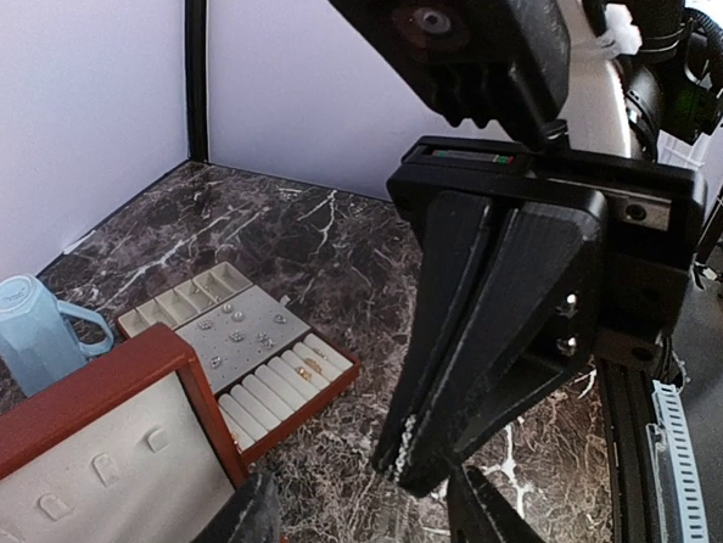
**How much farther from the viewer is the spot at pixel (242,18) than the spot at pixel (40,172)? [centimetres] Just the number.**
19.1

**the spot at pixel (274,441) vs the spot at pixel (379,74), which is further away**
spot at pixel (379,74)

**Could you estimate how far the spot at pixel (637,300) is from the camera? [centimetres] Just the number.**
10.8

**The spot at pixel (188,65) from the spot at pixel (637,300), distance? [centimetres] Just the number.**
79.7

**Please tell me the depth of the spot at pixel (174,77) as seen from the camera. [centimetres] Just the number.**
65.4

